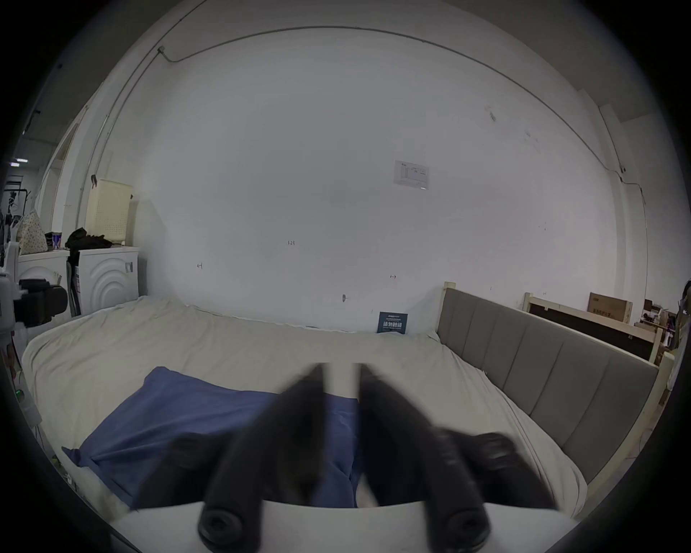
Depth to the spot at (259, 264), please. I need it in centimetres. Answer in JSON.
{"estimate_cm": 114.9}
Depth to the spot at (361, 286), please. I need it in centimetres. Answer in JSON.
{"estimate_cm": 118.1}
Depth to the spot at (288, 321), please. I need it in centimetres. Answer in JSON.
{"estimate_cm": 118.4}
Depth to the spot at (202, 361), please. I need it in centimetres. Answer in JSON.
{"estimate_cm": 55.9}
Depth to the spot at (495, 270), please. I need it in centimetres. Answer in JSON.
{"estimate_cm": 119.4}
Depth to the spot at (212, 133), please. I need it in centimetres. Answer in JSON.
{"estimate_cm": 102.8}
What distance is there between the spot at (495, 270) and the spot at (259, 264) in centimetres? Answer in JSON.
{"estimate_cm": 156.6}
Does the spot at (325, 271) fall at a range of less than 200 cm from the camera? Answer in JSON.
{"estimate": true}
